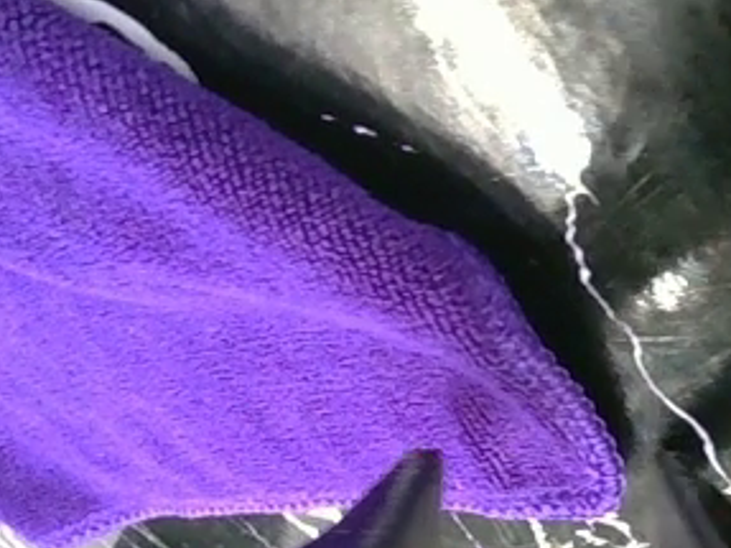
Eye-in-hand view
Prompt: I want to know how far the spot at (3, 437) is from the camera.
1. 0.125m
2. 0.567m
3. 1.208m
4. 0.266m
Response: 4

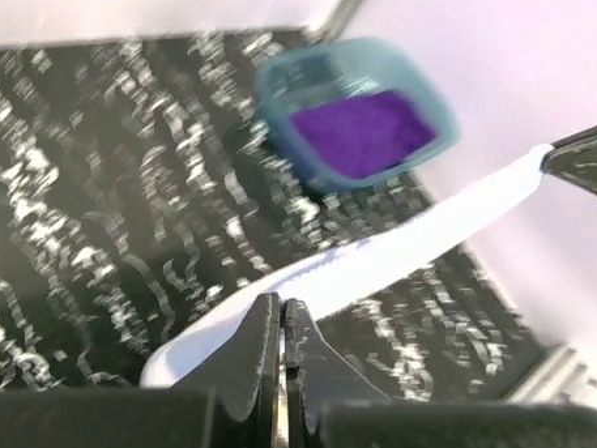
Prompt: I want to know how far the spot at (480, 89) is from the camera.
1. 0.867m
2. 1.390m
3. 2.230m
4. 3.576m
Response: 1

